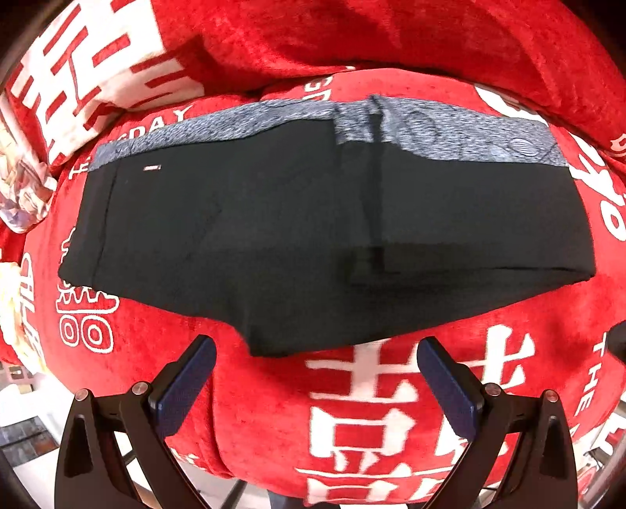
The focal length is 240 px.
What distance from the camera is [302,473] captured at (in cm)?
15.5

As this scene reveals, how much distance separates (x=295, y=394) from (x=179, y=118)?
1.039 ft

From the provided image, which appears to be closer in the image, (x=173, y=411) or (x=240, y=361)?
(x=173, y=411)

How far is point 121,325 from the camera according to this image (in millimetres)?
184

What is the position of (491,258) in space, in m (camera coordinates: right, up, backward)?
(0.110, 0.006, -0.122)

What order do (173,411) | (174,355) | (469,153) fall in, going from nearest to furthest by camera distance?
(173,411) → (469,153) → (174,355)

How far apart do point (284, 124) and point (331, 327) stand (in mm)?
163

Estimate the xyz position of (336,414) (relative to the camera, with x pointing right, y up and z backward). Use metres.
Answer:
(0.014, -0.106, -0.151)

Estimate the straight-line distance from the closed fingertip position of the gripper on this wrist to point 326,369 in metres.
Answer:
0.043

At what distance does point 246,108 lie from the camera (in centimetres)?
17.8

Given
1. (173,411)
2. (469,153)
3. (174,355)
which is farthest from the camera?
(174,355)

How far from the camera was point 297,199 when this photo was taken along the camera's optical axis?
0.161 metres

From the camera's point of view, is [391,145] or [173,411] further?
[391,145]

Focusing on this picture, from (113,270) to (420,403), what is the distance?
282mm

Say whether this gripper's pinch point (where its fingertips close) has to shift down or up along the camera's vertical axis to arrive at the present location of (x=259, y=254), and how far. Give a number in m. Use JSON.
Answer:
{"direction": "up", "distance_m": 0.044}

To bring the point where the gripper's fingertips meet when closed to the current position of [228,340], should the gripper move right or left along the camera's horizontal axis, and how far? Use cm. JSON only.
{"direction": "left", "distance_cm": 7.0}

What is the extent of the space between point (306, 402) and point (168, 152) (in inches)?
9.97

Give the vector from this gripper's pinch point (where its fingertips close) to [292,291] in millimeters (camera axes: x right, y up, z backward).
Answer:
(-15, 21, -21)

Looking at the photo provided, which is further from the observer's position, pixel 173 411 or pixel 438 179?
pixel 438 179

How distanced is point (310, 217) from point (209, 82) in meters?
0.225

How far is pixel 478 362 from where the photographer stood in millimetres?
137

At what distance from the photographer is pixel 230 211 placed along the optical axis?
168 mm

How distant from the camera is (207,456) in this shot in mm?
180

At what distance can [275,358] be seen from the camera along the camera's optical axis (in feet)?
0.539

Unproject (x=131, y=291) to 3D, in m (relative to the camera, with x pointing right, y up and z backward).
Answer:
(-0.166, -0.021, -0.170)

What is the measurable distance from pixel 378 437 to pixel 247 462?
13.1cm

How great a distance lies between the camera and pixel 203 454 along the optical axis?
0.180m
